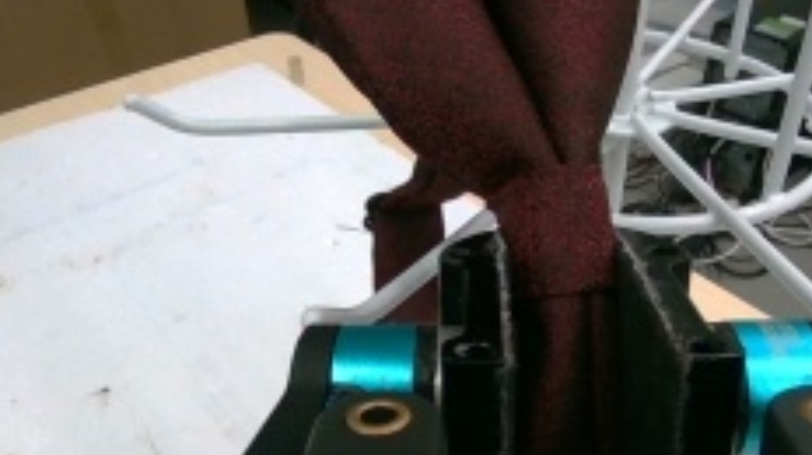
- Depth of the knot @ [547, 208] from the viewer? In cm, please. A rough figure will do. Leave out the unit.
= 10
